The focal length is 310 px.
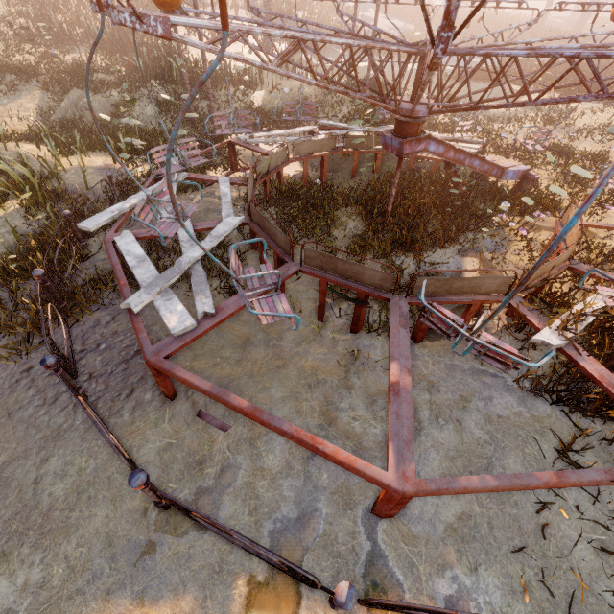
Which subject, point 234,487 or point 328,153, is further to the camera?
point 328,153

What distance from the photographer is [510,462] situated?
149 inches

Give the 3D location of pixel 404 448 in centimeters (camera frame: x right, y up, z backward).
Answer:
(98, -143, -309)

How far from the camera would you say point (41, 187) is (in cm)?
859

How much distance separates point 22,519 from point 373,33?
17.9 m

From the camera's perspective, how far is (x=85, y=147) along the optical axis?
11.2m

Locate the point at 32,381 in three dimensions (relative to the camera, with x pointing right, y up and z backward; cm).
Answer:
(-401, -109, -448)

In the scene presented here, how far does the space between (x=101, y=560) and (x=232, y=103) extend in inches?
645

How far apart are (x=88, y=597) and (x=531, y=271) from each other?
469 centimetres

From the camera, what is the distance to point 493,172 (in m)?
8.41

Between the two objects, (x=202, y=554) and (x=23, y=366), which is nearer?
(x=202, y=554)

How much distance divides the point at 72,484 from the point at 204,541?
173cm

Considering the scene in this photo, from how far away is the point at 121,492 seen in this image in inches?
139

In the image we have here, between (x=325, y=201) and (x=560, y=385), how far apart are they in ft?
21.3

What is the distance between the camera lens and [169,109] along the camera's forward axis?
13.6m

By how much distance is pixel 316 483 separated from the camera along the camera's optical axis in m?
3.68

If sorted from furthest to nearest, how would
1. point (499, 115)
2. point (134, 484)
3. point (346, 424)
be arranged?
point (499, 115)
point (346, 424)
point (134, 484)

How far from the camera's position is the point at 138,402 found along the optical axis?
428 centimetres

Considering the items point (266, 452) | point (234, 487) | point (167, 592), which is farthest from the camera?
point (266, 452)

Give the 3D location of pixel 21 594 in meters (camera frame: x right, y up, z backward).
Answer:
(-2.70, -2.72, -2.91)

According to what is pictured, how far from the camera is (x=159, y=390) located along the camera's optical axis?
442 centimetres

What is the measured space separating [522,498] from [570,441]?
106 cm

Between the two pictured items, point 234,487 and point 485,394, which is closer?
point 234,487
